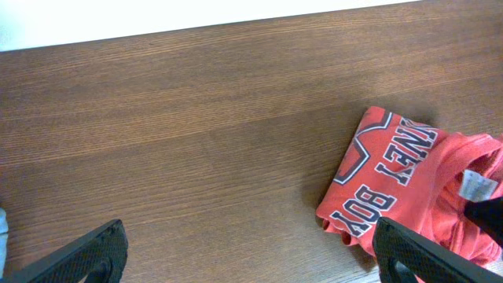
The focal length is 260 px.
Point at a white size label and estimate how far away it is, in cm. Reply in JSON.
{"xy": [477, 188], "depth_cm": 28.4}
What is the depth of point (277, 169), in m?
0.360
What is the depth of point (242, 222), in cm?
34.3
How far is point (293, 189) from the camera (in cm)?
36.0
